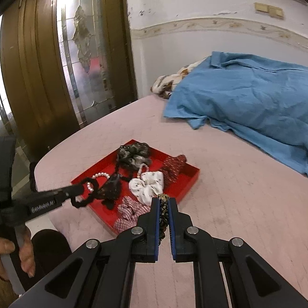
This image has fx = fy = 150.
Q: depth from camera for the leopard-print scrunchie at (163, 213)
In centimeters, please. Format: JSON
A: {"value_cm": 11.0}
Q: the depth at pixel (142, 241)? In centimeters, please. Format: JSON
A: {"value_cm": 7.3}
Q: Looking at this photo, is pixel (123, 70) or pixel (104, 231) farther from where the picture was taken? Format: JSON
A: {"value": "pixel (123, 70)"}
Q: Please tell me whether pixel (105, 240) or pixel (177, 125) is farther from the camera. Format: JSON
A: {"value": "pixel (177, 125)"}
